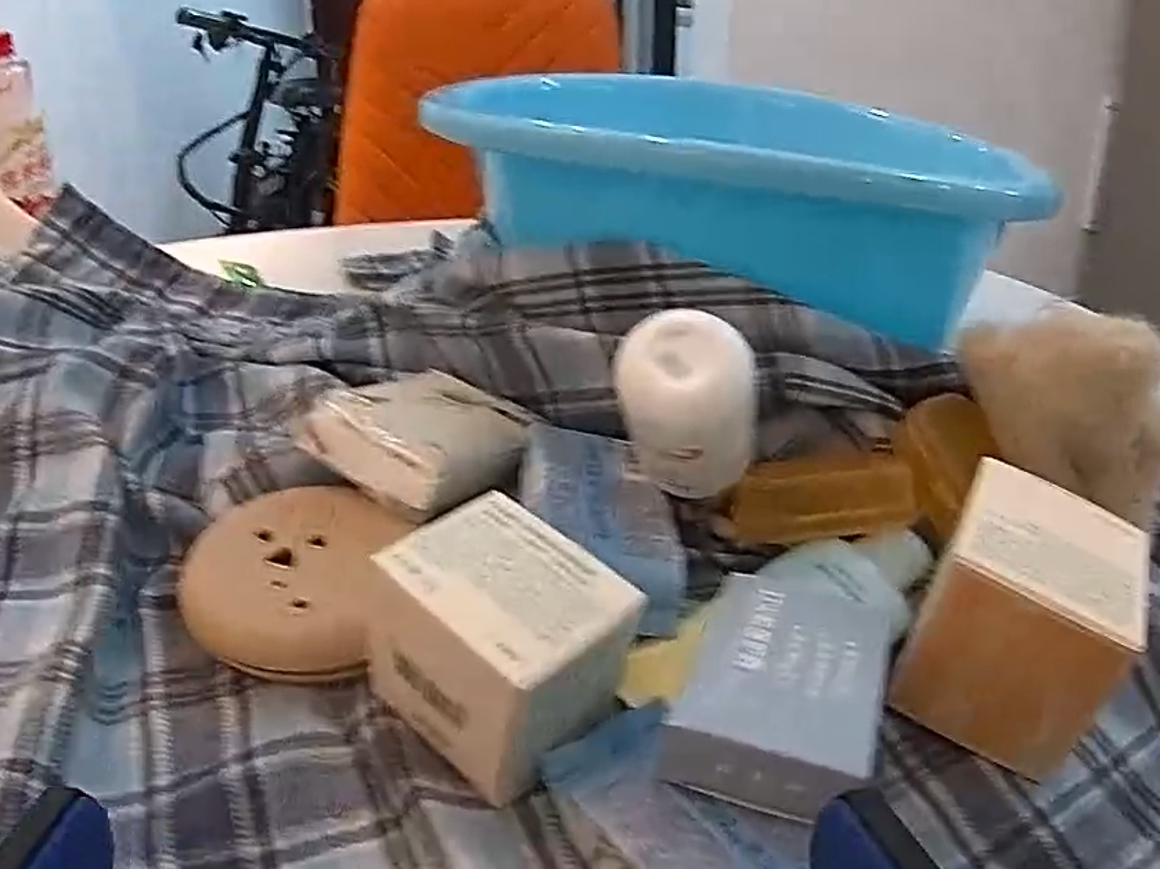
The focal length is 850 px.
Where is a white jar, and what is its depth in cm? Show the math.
Position in the image: (688, 400)
Edges: (619, 411), (759, 405)
Apparent size = √((759 - 619)² + (411 - 405)²) = 140 px
Physical size ≈ 3.9 cm
Depth = focal length × physical size / apparent size = 850 × 3.9 / 140 = 23.7 cm
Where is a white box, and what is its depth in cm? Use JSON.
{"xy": [505, 633], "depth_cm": 18.4}
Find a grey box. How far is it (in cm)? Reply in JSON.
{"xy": [782, 695], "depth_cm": 18.2}
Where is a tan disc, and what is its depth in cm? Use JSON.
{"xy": [277, 584], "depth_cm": 24.9}
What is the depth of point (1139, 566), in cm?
17.9
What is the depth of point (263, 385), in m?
0.366
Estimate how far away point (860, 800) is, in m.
0.102
